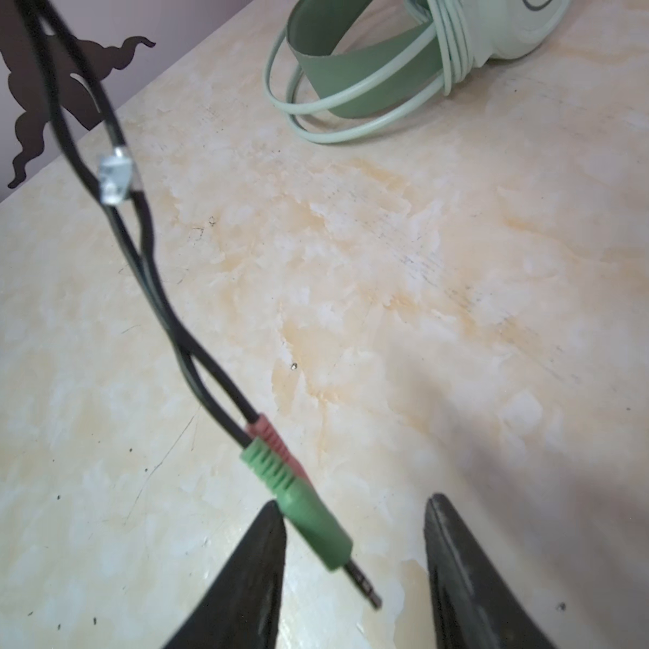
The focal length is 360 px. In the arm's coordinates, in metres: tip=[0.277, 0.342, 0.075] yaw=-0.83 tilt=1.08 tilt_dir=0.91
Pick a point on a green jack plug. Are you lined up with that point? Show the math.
Green jack plug: at (310, 517)
Spot straight below the gripper: (397, 532)
Error right in the image ≈ -0.008 m
Error up in the image ≈ -0.001 m
Image right, in the arm's axes = (cos(yaw), sin(yaw)) = (cos(-0.83), sin(-0.83)) = (0.675, -0.738)
Image up, in the arm's axes = (-sin(yaw), cos(yaw)) = (0.738, 0.675)
Move = error right × image right + error up × image up = -0.008 × (0.675, -0.738) + (-0.001) × (0.738, 0.675) = (-0.006, 0.005) m
Goal = tip + move = (0.277, 0.342) + (-0.006, 0.005) = (0.271, 0.347) m
Length of the move = √((-0.006)² + 0.005²) = 0.008 m
Lined up (within 0.02 m)? 0.008 < 0.02, so yes
